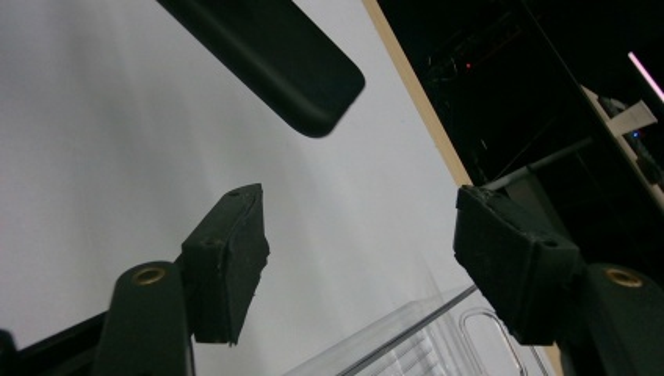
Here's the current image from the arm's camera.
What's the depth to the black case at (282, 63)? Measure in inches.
The camera is 4.7 inches from the black case at (282, 63).
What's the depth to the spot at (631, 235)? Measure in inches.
The camera is 54.5 inches from the spot at (631, 235).
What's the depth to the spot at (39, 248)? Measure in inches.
The camera is 5.8 inches from the spot at (39, 248).
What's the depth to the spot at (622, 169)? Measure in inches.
The camera is 34.0 inches from the spot at (622, 169).
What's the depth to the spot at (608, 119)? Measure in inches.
The camera is 41.0 inches from the spot at (608, 119).
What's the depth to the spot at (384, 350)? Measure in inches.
The camera is 5.9 inches from the spot at (384, 350).
